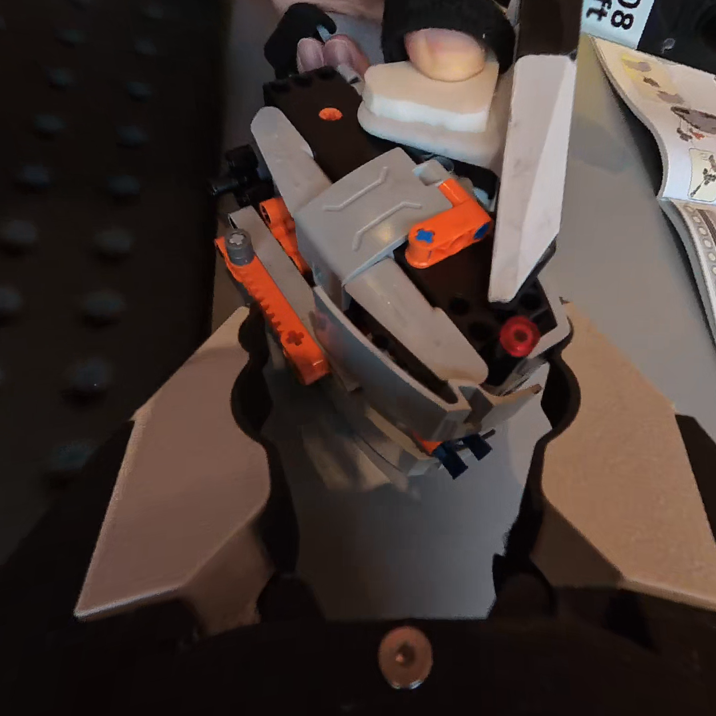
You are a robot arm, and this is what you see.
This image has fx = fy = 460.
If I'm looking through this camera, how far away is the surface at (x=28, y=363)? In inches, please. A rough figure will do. 5 in.
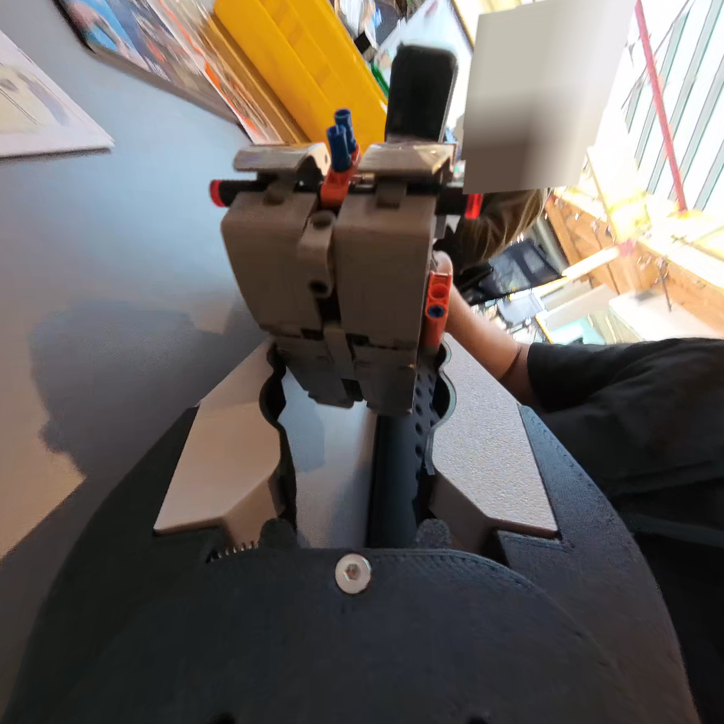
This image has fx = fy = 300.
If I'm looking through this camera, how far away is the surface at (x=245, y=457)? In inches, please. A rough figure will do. 3 in.
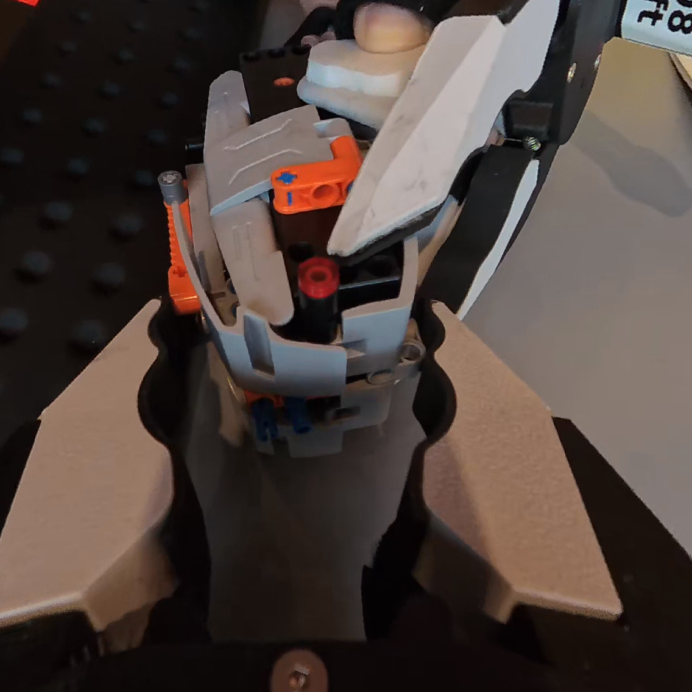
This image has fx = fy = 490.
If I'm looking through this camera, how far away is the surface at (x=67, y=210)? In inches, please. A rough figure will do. 6 in.
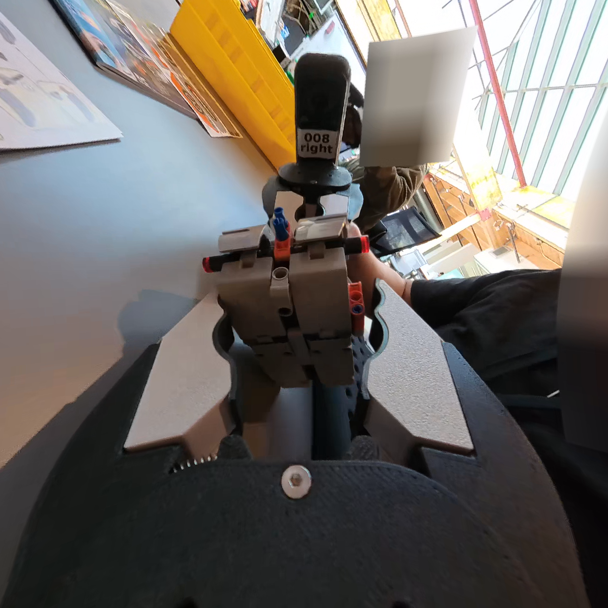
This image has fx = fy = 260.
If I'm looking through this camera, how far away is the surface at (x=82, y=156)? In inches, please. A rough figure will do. 6 in.
